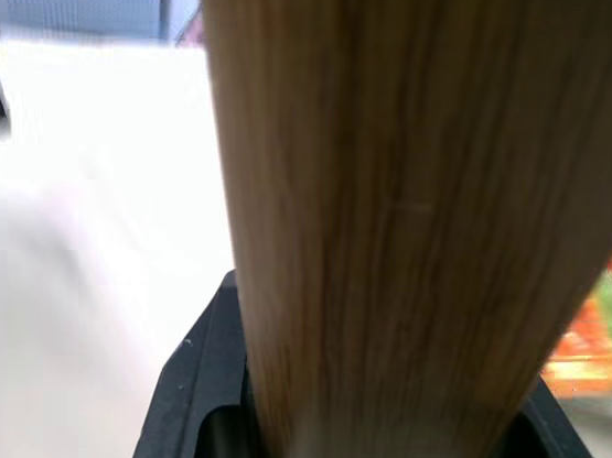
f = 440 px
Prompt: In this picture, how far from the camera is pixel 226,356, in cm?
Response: 6.2 cm.

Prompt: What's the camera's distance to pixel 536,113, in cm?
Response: 3.6 cm.

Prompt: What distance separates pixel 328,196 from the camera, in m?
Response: 0.040 m.

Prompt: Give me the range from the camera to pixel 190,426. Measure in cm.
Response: 5.4 cm.

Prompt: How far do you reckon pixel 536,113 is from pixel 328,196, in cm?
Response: 1.8 cm.

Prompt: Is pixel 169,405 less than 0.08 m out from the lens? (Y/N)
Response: Y.

